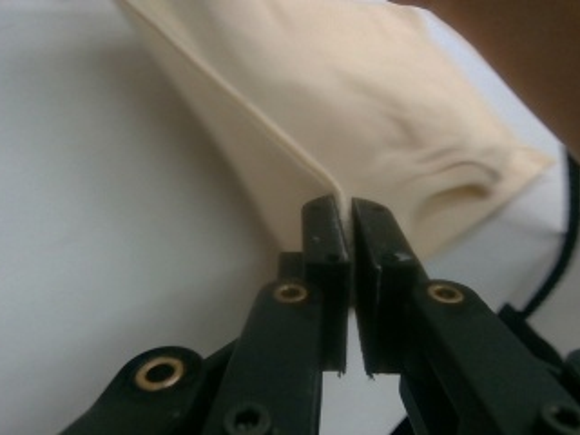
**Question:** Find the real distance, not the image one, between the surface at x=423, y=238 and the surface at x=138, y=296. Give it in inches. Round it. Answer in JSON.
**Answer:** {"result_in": 5}

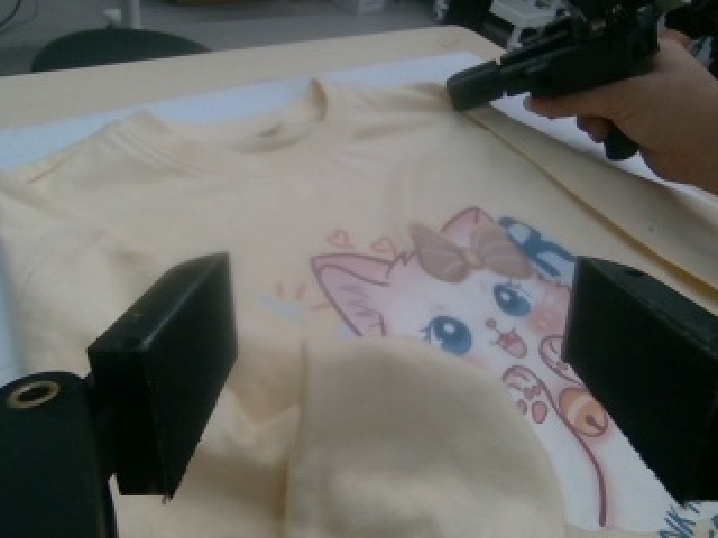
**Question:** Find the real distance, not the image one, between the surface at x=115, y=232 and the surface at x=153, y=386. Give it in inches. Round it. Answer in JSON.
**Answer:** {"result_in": 7}

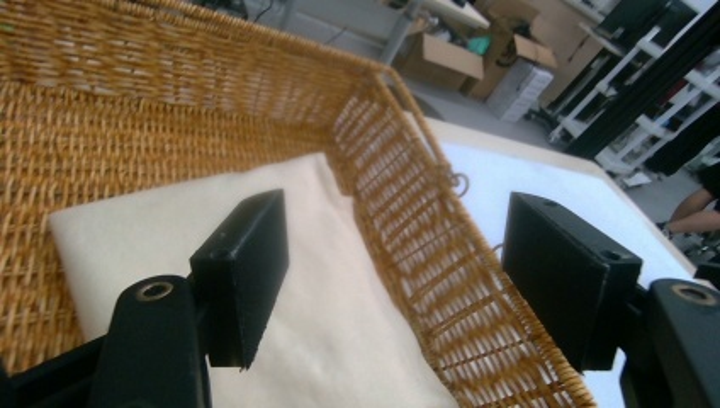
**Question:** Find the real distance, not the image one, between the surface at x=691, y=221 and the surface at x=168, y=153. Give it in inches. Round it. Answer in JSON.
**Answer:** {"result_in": 112}

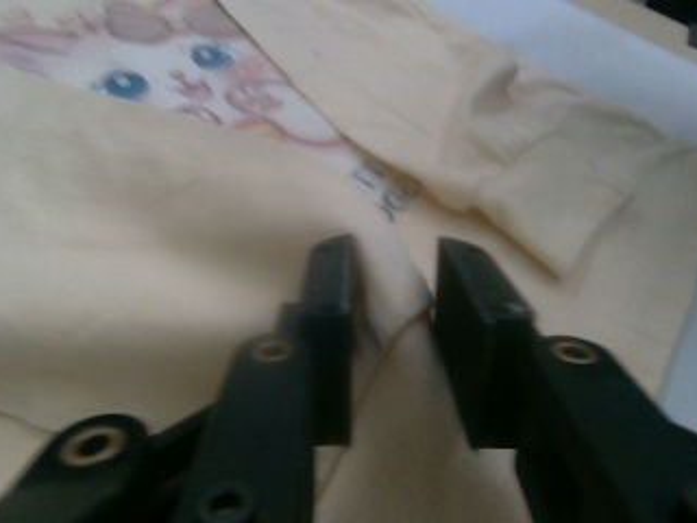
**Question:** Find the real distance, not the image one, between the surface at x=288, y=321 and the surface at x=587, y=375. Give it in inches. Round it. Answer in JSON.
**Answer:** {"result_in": 2}

